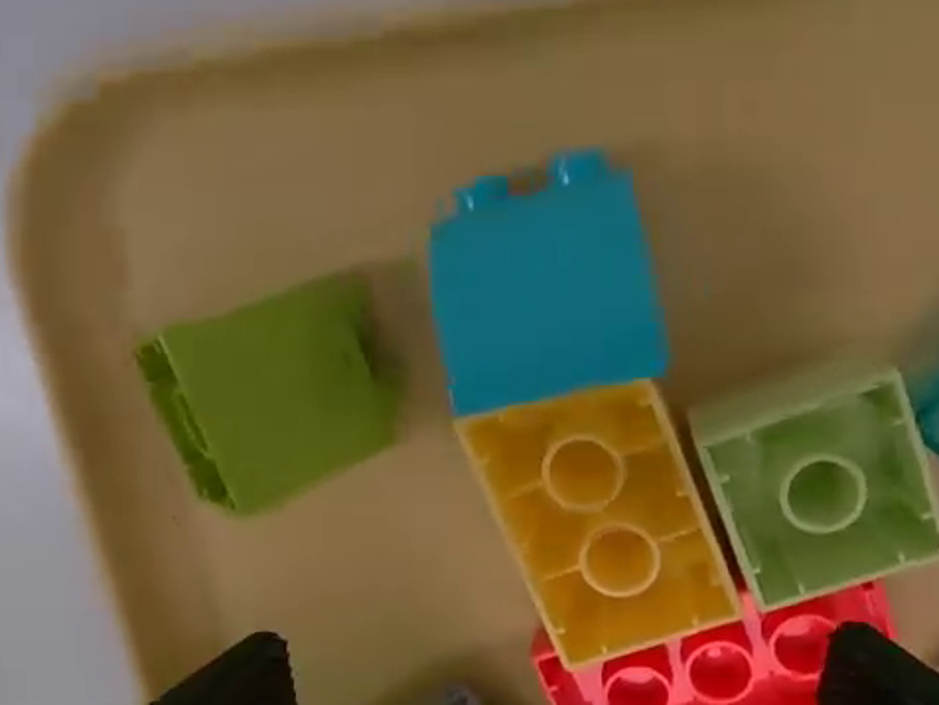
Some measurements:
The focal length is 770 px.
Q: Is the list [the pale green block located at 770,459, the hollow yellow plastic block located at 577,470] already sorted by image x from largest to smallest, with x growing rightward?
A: yes
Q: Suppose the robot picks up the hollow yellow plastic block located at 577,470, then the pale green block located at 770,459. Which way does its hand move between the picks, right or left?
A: right
